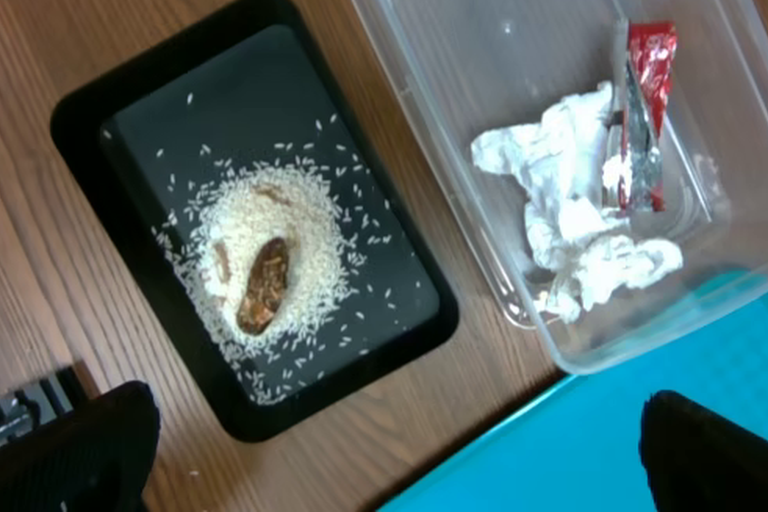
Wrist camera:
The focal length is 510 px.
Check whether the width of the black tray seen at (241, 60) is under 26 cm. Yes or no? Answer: yes
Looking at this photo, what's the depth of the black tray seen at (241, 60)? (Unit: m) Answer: 0.368 m
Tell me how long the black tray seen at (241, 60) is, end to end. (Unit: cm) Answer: 28.2 cm
